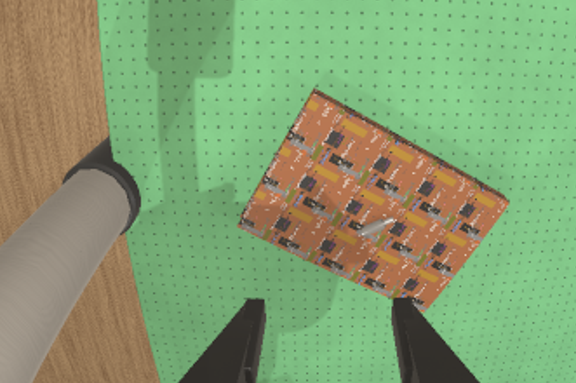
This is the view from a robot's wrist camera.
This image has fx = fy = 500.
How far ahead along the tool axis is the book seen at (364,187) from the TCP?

29.7 cm

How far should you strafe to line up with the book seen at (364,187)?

3.5 cm to the right

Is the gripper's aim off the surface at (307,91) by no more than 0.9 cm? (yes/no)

no

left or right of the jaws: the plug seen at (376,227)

right

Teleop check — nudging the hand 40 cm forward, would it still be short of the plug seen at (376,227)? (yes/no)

no

